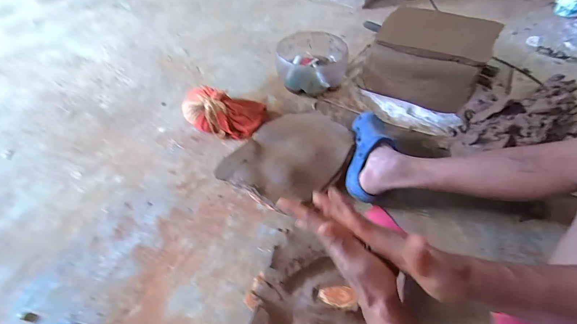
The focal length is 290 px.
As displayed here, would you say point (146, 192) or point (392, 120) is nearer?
point (146, 192)

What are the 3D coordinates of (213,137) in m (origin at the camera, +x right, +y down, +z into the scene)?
(-0.227, -0.074, 0.874)

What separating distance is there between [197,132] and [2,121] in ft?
2.195

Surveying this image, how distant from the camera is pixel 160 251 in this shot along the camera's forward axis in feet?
2.165

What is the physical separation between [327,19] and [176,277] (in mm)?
1371

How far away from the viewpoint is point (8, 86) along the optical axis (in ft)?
3.502

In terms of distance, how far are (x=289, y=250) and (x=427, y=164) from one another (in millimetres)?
347

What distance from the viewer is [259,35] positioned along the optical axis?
1.253 m

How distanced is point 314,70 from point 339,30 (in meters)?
0.740

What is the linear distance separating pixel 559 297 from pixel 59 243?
2.914ft

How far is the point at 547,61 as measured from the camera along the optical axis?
102.8cm

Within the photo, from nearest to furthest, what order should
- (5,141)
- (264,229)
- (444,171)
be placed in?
(444,171)
(264,229)
(5,141)

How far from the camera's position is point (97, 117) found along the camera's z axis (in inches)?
37.26

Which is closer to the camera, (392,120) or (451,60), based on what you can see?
(451,60)

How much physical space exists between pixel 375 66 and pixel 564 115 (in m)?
0.455

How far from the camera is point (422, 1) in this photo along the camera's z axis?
1.283 m

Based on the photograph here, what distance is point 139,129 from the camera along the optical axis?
913 mm

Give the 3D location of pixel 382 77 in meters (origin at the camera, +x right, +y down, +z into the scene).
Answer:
(0.292, -0.264, 0.893)

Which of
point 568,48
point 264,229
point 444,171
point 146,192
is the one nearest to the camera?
point 444,171

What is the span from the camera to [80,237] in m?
0.671

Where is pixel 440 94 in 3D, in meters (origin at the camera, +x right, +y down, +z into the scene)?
(0.453, -0.203, 0.862)

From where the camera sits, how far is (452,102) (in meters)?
0.862
